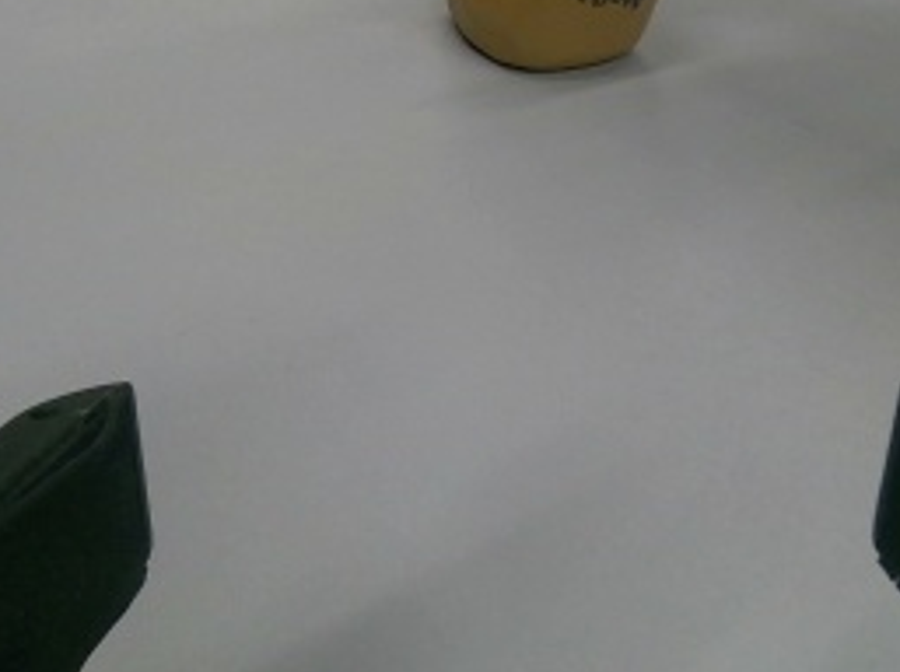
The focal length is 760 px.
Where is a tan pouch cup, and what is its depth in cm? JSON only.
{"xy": [551, 1], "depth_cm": 27.7}
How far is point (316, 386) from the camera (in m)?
0.181
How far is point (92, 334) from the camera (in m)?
0.183
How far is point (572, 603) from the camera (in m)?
0.152
